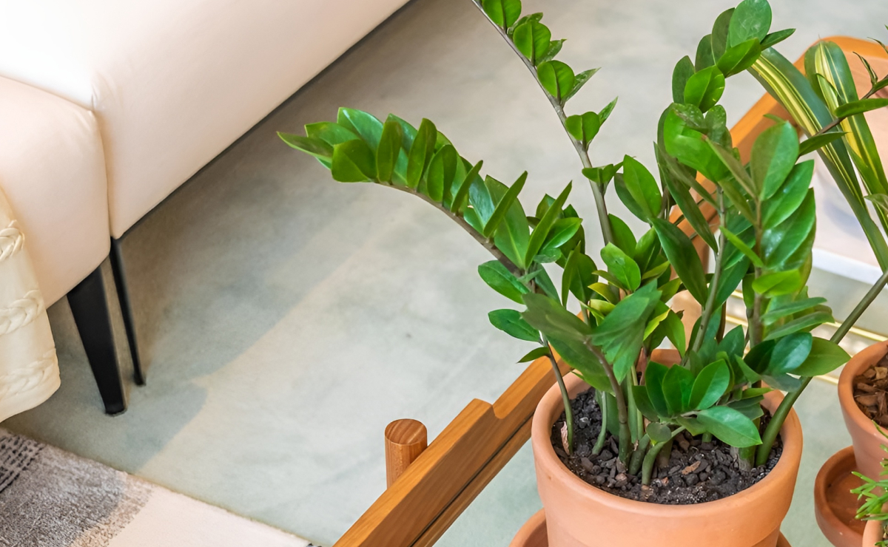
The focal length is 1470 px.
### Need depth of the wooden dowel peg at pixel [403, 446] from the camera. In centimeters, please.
133.5 centimeters

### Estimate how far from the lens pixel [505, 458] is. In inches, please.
55.4 inches

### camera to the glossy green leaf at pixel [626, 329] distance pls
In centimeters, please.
94.4 centimeters

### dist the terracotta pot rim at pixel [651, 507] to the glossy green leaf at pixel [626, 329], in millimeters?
162 millimeters

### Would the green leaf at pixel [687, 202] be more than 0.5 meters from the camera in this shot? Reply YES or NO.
YES

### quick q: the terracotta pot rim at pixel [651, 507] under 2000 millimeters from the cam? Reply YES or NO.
YES

